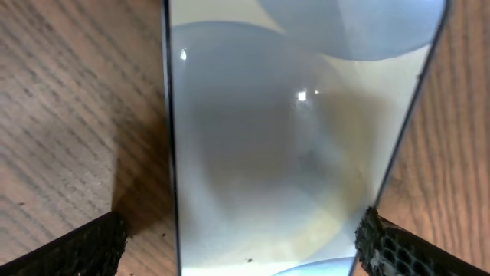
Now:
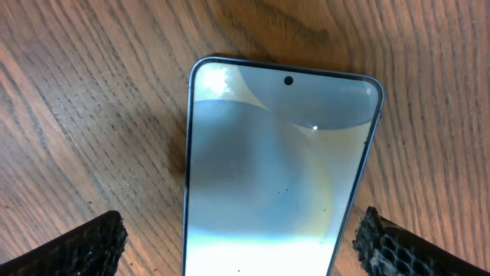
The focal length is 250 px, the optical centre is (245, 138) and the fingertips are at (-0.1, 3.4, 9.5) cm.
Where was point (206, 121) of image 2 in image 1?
[192, 58]
